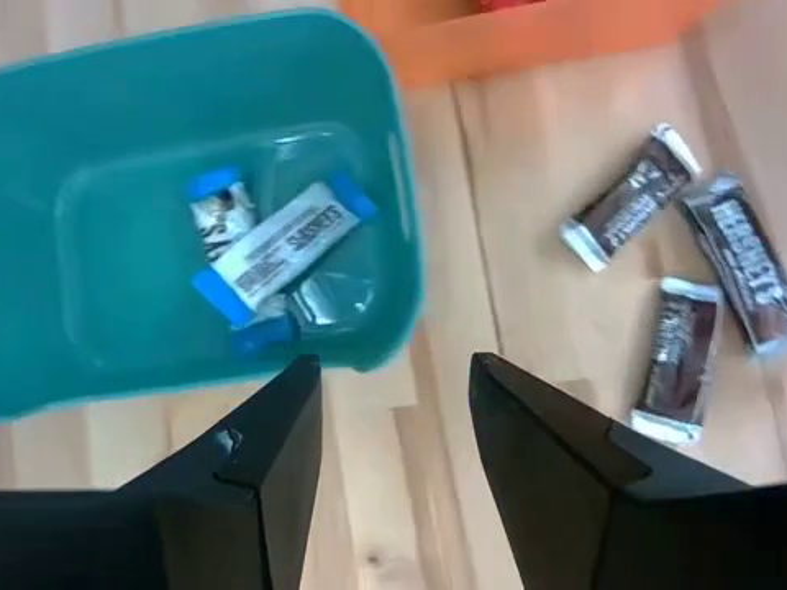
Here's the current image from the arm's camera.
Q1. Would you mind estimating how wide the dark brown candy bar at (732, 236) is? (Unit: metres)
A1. 0.027 m

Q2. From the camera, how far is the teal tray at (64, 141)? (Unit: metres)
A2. 0.264 m

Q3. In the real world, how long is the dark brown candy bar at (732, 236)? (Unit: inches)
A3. 3.2 in

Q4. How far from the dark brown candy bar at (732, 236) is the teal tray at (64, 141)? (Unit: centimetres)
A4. 32.7 cm

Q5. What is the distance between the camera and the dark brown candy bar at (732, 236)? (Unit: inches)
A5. 9.8 in

